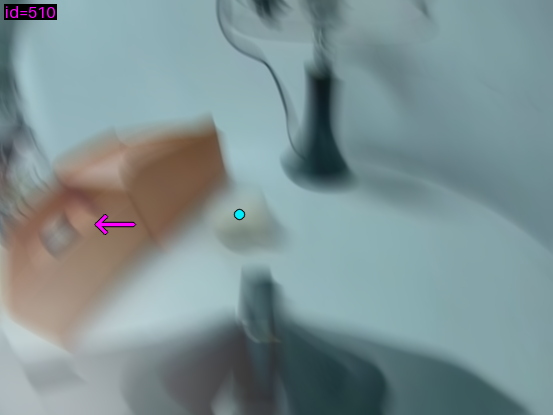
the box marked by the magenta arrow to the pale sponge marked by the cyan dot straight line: 0.110 metres
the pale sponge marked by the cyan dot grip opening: 0.031 metres
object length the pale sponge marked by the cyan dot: 0.058 metres
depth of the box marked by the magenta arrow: 0.114 metres
